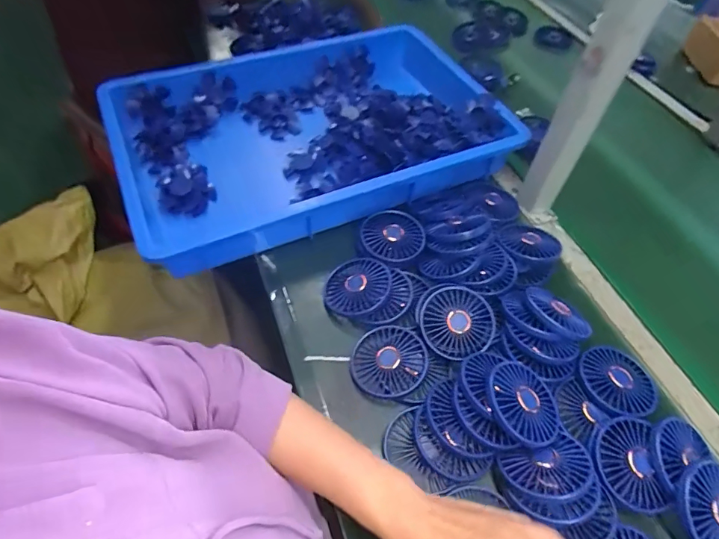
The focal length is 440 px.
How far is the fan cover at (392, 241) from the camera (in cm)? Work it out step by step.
Edges: (358, 237), (426, 237)
Actual size ≈ 9.2 cm
Apparent size = 426 − 358 = 68 px
Distance from the camera = focal length × actual size ÷ apparent size = 440 × 9.2 ÷ 68 = 59.5 cm
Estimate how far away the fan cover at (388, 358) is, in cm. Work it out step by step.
Edges: (349, 362), (429, 362)
Actual size ≈ 9.3 cm
Apparent size = 429 − 349 = 80 px
Distance from the camera = focal length × actual size ÷ apparent size = 440 × 9.3 ÷ 80 = 51.2 cm
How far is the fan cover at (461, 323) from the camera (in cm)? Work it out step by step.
Edges: (418, 323), (496, 323)
Actual size ≈ 9.4 cm
Apparent size = 496 − 418 = 78 px
Distance from the camera = focal length × actual size ÷ apparent size = 440 × 9.4 ÷ 78 = 53.0 cm
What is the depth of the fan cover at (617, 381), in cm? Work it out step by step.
Edges: (585, 351), (648, 415)
Actual size ≈ 10.5 cm
Apparent size = √((648 − 585)² + (415 − 351)²) = 90 px
Distance from the camera = focal length × actual size ÷ apparent size = 440 × 10.5 ÷ 90 = 51.3 cm
